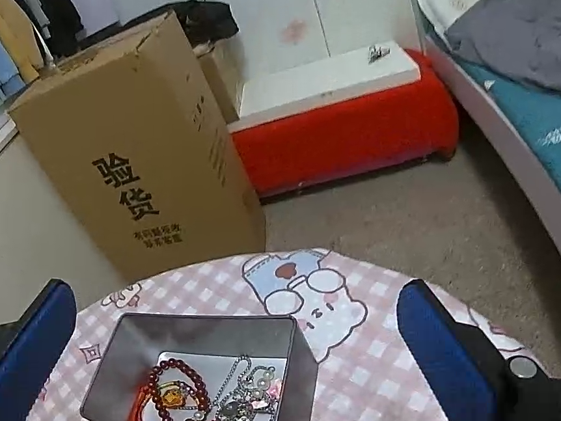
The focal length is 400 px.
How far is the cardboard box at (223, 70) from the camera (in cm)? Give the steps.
Real size ≈ 24.0 cm
Opposite edges: (211, 43), (239, 107)
Size in the image = √((239 − 211)² + (107 − 43)²) = 70 px
Depth = focal length × real size / size in the image = 400 × 24.0 / 70 = 137.1 cm
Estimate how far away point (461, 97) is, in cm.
113.3
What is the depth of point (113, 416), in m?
0.255
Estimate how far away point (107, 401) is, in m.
0.255
